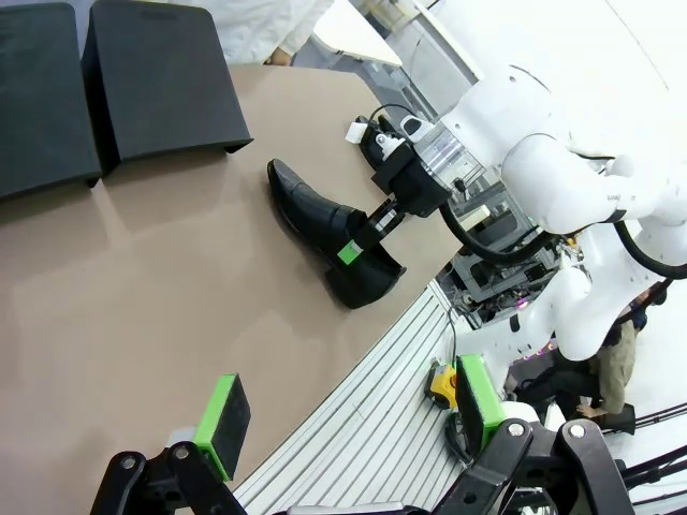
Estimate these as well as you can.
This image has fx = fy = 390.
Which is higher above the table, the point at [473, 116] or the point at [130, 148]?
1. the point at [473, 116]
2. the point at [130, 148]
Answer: 1
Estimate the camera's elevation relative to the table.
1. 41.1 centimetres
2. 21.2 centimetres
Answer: 1
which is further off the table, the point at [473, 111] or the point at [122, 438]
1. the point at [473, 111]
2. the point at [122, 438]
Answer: 1
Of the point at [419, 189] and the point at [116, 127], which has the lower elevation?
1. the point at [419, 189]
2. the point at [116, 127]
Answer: 2
